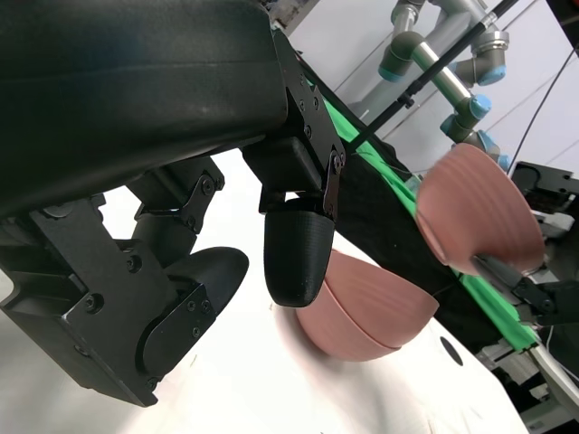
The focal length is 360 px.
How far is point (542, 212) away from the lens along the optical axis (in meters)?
0.282

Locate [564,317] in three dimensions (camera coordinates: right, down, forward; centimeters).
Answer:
(18.4, 6.9, 24.3)

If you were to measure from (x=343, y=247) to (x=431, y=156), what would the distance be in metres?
1.663

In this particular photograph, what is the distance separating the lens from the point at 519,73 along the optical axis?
1919 mm

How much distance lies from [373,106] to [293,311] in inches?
67.40

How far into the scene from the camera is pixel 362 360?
30.9cm

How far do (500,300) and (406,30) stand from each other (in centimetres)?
124.4

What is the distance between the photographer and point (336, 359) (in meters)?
0.344

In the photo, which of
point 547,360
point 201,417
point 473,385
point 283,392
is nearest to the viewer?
point 201,417

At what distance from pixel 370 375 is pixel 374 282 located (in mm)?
129

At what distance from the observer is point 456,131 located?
1.309m

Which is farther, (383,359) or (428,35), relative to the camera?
(428,35)

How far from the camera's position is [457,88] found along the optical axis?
1.248m

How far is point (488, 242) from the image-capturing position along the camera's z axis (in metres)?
0.274

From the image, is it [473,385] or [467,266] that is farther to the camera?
[473,385]

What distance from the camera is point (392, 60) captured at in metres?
1.619

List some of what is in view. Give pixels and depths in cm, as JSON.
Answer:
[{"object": "held bowl", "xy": [474, 222], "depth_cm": 28.0}]

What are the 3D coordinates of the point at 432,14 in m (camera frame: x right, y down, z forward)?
(0.669, -0.979, 1.717)
